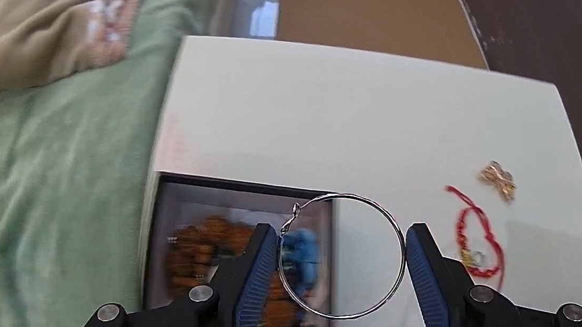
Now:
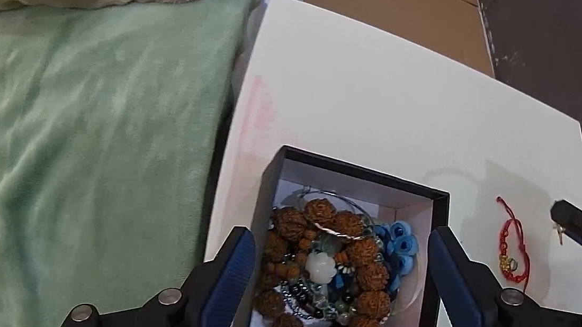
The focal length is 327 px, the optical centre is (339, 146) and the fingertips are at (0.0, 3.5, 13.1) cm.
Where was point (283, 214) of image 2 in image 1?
[182, 233]
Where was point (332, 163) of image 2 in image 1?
[219, 182]
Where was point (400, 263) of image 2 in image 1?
[302, 270]
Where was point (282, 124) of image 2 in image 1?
[196, 152]
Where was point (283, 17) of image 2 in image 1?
[200, 56]
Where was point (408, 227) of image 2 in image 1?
[310, 234]
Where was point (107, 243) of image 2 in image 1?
[69, 272]
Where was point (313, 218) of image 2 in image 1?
[207, 234]
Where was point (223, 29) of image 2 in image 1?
[147, 78]
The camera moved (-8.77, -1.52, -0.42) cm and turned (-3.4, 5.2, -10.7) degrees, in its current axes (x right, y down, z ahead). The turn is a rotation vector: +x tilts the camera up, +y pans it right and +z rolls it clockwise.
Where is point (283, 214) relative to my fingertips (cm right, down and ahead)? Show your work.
In image 1: (182, 233)
Lens distortion: too large to triangulate
Estimated depth: about 17.4 cm
Right of the camera = (x - centre x) * depth / focal length = (283 - 339) * 17.4 / 327 = -3.0 cm
Down from the camera = (y - centre y) * depth / focal length = (214 - 146) * 17.4 / 327 = 3.6 cm
From the fingertips = (right, down, depth) - fingertips = (-3.0, 3.6, 17.4) - (0.0, 3.5, 13.1) = (-3.0, 0.1, 4.3) cm
Would closing now pinch that exact spot? no
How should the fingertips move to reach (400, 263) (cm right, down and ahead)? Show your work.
In image 1: (302, 270)
Lens distortion: small
Corrected for the turn = (302, 270) rotated by (3.4, -5.2, 10.7) degrees = (252, 239)
Disparity in x = 252 - 400 = -148 px
Pixels from centre = 252 - 339 = -87 px
Depth = (focal length * move right - pixels from centre * move ahead) / disparity = (327 * (-8.77) - (-87) * (-0.42)) / (-148) = (-2867.79 - 36.54) / (-148) = -2904.33 / (-148) = 19.6 cm
Right of the camera: about 3.9 cm
Down from the camera: about 7.4 cm
From the fingertips = (right, down, depth) - fingertips = (3.9, 7.4, 19.6) - (0.0, 3.5, 13.1) = (3.9, 3.9, 6.5) cm
Would closing now pinch that exact spot? no
